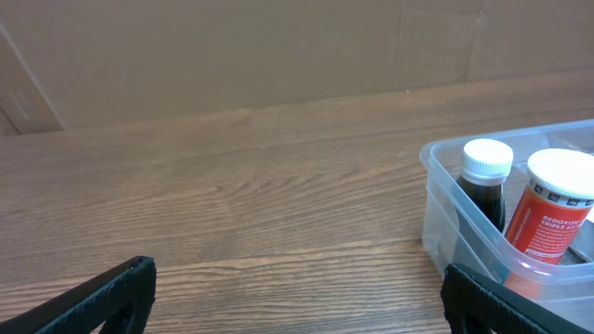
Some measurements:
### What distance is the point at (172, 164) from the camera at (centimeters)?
44.8 centimeters

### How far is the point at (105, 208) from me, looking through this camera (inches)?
14.8 inches

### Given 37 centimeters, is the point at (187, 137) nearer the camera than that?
no

